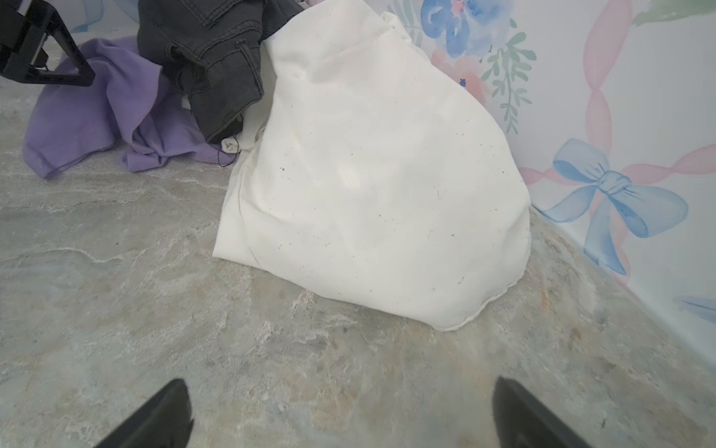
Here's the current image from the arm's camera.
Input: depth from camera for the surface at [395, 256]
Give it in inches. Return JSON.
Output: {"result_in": 13.2}
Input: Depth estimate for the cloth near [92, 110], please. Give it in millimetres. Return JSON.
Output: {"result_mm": 338}
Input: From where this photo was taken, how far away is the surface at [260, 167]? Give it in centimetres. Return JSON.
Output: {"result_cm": 35.4}
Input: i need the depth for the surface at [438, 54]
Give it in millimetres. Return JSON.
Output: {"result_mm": 519}
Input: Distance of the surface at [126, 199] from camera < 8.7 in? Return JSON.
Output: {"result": false}
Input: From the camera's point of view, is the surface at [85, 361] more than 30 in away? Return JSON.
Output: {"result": false}
